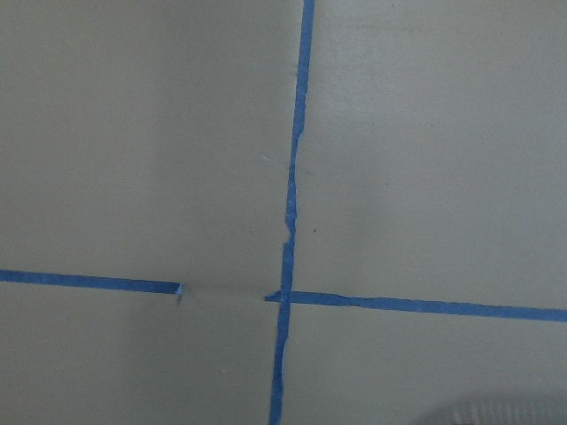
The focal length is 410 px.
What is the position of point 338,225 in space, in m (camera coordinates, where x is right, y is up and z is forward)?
(0.047, -0.012, 0.351)

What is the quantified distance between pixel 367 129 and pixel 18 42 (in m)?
0.332

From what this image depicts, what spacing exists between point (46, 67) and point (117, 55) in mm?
67

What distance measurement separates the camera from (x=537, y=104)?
0.357 metres

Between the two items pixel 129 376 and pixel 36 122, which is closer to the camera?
pixel 129 376

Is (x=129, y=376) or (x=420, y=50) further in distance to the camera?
(x=420, y=50)

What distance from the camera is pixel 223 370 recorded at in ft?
1.118

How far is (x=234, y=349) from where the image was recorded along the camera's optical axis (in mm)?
343

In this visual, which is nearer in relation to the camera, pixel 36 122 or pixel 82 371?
pixel 82 371

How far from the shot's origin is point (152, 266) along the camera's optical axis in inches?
13.87

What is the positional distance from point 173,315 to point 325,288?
13.1 cm

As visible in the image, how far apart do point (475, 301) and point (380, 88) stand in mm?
200

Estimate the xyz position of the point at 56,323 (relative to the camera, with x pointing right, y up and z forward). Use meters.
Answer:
(-0.195, -0.096, 0.350)

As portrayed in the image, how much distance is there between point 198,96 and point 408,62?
19.0 cm

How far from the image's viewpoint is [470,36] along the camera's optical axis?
14.38 inches

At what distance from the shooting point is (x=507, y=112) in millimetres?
357

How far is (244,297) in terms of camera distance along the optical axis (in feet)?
1.138

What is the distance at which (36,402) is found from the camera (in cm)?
34.3

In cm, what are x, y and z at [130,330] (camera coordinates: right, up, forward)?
(-13.0, -10.1, 34.7)

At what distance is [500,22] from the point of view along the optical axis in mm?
366

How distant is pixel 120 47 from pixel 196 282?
22.5 cm
